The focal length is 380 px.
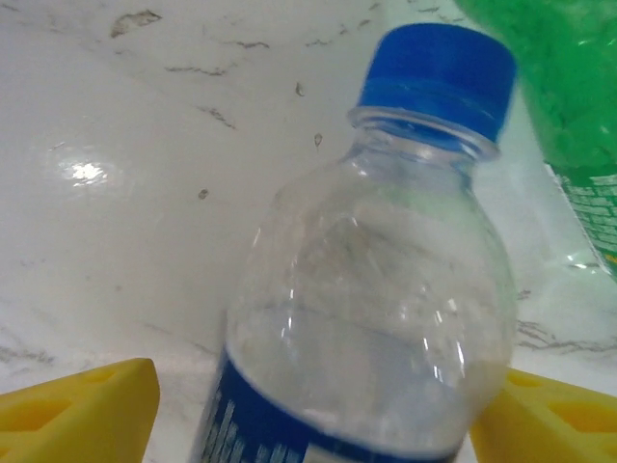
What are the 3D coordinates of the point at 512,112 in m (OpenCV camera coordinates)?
(0.055, -0.033, 0.102)

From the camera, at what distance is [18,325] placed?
0.390ft

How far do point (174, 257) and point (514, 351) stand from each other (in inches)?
4.17

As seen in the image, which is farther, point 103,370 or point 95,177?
point 95,177

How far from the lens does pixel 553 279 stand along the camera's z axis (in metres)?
0.109

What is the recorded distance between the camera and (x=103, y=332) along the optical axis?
118mm

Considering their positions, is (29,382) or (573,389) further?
(29,382)

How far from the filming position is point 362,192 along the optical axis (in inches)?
4.32

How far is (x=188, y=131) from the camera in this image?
0.107 metres

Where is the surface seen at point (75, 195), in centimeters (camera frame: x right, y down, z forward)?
(-6.9, -1.2, 11.1)

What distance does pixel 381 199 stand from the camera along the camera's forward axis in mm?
109

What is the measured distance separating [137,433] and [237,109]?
84 mm

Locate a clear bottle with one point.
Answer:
[376,290]

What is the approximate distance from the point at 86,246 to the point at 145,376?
4.9 cm

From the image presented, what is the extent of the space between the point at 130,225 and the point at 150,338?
0.036m

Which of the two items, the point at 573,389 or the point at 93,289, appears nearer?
the point at 573,389

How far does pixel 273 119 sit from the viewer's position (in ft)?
0.345

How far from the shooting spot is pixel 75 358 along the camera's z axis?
0.394 ft
